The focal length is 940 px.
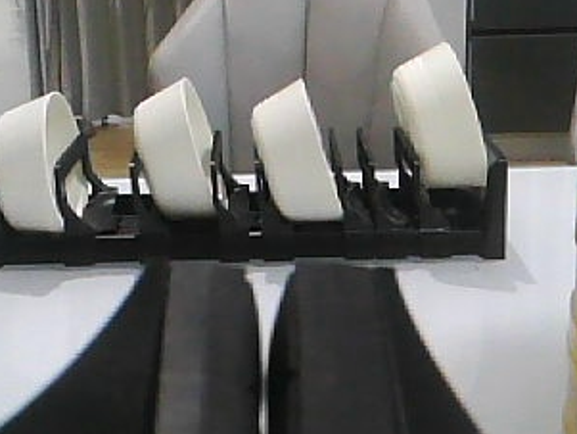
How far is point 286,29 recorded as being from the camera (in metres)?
1.57

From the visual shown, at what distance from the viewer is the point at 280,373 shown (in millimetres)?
105

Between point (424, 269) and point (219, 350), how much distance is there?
609mm

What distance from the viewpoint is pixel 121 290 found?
0.68 m

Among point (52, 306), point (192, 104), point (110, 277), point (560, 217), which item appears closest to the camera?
point (52, 306)

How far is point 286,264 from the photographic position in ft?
2.36

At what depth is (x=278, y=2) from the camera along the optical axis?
1.57 meters

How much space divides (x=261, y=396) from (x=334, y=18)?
149.3 centimetres

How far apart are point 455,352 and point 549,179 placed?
0.37 m

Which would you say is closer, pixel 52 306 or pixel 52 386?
pixel 52 386

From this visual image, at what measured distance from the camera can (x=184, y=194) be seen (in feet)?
2.35

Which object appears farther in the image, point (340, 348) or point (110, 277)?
point (110, 277)

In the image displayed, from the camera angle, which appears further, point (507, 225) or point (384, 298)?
point (507, 225)

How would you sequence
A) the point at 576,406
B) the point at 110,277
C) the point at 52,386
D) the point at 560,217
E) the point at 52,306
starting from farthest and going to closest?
1. the point at 560,217
2. the point at 110,277
3. the point at 52,306
4. the point at 576,406
5. the point at 52,386

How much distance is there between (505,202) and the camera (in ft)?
2.35

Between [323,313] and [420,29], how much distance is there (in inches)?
55.46

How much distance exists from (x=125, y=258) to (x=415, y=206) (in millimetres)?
228

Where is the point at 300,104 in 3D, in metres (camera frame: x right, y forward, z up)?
(0.009, 0.709, 0.085)

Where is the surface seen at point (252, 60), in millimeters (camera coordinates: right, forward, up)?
(-62, 1577, 265)

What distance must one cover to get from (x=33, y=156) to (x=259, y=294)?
0.20 m

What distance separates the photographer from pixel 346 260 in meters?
0.72

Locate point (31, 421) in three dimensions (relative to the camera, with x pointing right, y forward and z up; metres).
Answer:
(-0.023, 0.088, -0.018)

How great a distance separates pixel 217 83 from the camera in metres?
1.56
